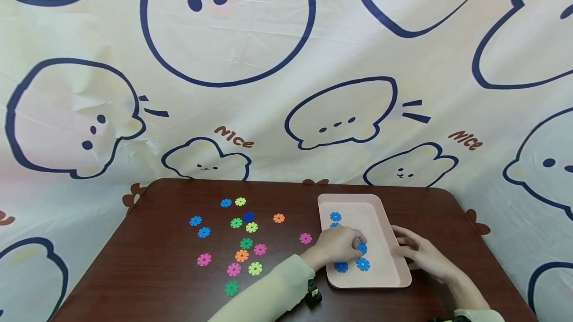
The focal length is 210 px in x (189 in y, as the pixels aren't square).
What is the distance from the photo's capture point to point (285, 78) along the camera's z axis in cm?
42.2

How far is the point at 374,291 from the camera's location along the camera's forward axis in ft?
1.586

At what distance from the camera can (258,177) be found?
2.342 feet

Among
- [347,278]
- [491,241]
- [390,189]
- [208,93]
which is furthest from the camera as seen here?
[390,189]

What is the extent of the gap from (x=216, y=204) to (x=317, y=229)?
30.7 centimetres

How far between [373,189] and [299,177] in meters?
0.253

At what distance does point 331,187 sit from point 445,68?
1.504 ft

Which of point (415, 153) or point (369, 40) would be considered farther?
point (415, 153)

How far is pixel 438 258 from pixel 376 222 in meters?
0.178

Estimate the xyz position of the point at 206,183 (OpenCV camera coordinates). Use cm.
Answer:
(-27.8, 7.9, 69.9)

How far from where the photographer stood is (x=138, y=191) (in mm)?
646

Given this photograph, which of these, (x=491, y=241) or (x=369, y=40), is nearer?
(x=369, y=40)

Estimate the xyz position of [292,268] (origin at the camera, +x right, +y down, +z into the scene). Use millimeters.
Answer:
(2, 222, 398)

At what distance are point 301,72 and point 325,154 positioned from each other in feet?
0.958

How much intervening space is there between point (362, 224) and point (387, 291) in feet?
0.582

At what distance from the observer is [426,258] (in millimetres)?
453

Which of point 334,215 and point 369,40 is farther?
point 334,215

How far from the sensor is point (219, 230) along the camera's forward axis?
577mm

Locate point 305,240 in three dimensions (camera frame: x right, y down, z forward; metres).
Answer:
(0.036, 0.231, 0.565)

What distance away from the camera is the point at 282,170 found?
2.298 feet

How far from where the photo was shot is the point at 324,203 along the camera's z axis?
2.047 feet

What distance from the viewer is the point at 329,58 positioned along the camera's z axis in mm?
387

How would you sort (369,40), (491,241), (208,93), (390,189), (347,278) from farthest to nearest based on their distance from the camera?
1. (390,189)
2. (491,241)
3. (347,278)
4. (208,93)
5. (369,40)
